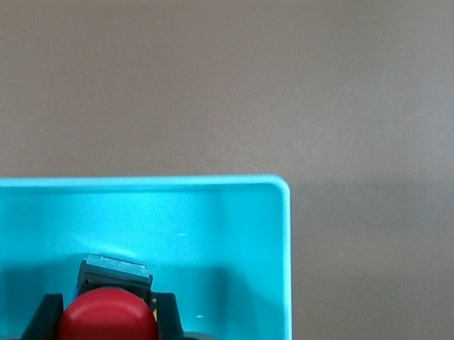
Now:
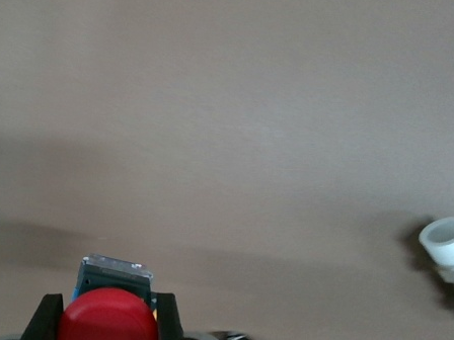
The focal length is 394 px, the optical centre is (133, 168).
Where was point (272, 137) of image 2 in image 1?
out of view
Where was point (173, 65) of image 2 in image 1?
out of view
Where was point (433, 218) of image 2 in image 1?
out of view
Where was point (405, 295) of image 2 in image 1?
out of view
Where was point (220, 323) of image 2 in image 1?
out of view
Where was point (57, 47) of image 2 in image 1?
[416, 131]
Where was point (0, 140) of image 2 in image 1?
[362, 259]
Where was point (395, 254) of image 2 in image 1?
out of view
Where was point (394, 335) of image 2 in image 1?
out of view
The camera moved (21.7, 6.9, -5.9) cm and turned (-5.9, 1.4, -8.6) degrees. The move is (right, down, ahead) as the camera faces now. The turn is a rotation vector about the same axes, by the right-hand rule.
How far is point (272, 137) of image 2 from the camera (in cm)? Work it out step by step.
In image 1: out of view, so can't triangulate
Depth: about 29.8 cm
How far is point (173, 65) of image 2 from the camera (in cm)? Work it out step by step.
In image 1: out of view, so can't triangulate
Depth: about 29.0 cm
